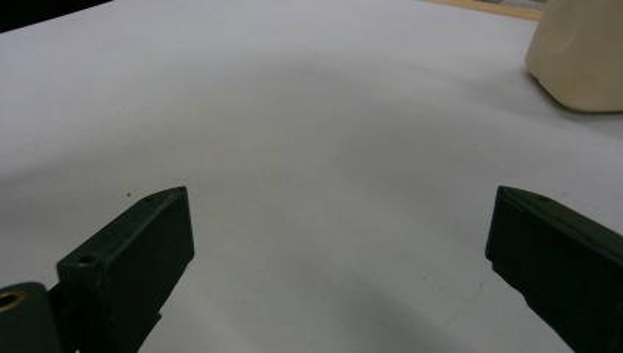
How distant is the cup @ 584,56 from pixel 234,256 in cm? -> 23.9
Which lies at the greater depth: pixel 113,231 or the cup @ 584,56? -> cup @ 584,56
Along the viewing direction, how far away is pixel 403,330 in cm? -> 13.1
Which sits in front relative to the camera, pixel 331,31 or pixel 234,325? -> pixel 234,325
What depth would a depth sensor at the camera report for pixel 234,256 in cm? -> 16.2
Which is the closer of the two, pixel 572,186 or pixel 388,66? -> pixel 572,186
